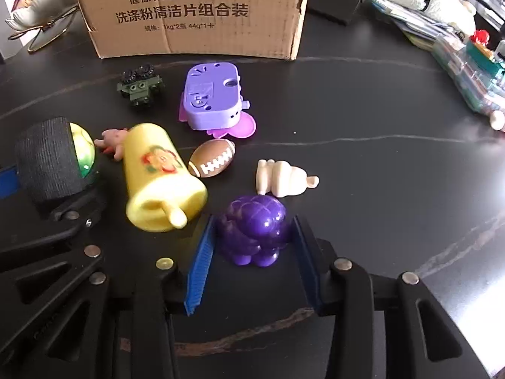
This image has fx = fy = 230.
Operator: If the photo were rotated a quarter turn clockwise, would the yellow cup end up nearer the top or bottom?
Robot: top
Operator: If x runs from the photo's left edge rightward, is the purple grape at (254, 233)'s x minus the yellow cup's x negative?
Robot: no
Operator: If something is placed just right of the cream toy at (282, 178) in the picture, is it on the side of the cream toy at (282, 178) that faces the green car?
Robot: no
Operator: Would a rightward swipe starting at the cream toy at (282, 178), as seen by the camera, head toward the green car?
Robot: no
